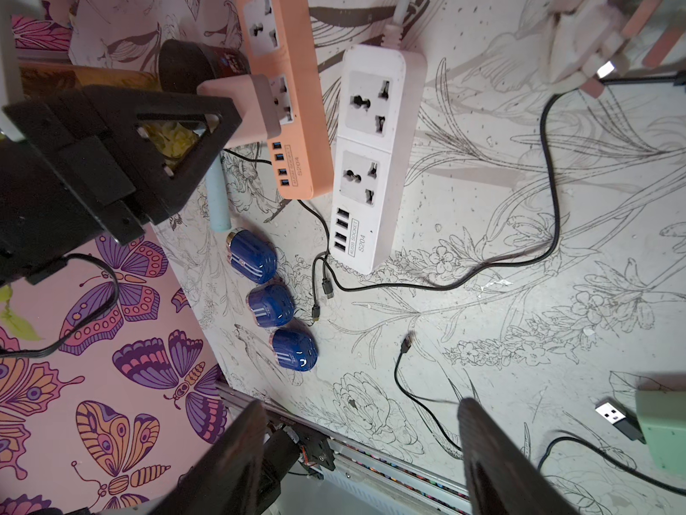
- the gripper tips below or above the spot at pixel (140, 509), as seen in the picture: above
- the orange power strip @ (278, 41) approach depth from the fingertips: 20.0 centimeters
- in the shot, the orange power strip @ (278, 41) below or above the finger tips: above
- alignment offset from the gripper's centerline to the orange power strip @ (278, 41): 6.5 centimeters left, 12.3 centimeters up
